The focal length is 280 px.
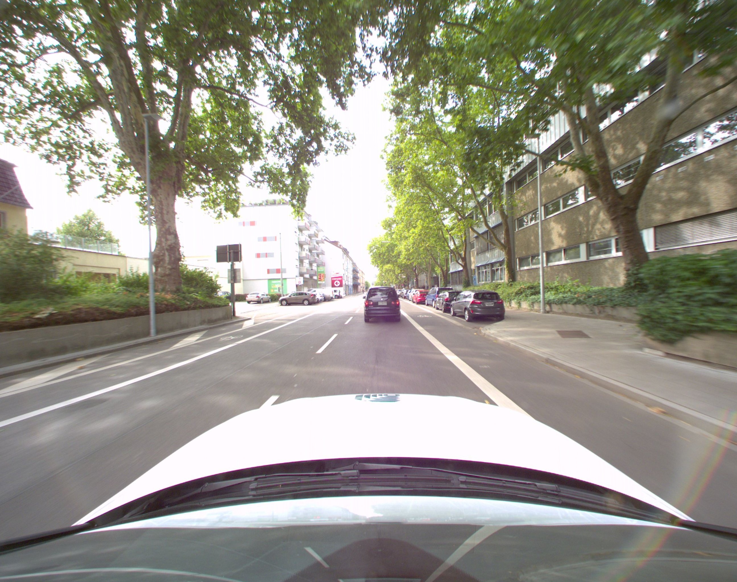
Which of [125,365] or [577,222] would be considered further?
[577,222]

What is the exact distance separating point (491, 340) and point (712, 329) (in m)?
4.46

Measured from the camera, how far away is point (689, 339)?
4661mm

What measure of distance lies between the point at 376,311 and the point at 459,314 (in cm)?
615

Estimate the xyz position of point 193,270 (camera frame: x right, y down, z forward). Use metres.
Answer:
(-11.48, -1.15, 17.56)

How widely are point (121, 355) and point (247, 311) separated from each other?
657 inches

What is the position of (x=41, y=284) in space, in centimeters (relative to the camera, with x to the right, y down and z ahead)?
(-1081, -17, 898)

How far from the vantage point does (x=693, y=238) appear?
12074 mm

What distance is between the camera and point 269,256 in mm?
48135

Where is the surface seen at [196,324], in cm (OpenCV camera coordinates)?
(-885, 175, 1374)

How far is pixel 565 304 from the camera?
40.0 feet

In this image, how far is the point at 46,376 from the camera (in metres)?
6.12

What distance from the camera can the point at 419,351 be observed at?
6976mm

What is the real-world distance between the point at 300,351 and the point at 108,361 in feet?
17.5

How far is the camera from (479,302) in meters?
12.5

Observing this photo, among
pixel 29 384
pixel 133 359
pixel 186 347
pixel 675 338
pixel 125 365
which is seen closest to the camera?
pixel 675 338

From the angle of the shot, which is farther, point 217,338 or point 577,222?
point 577,222

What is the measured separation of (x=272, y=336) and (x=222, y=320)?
792cm

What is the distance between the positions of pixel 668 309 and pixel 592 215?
1601 centimetres

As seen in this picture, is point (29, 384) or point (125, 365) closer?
point (29, 384)

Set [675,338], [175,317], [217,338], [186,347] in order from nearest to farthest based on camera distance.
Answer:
[675,338] → [186,347] → [217,338] → [175,317]

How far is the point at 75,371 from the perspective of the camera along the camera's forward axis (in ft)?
21.2

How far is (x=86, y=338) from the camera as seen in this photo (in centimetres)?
858
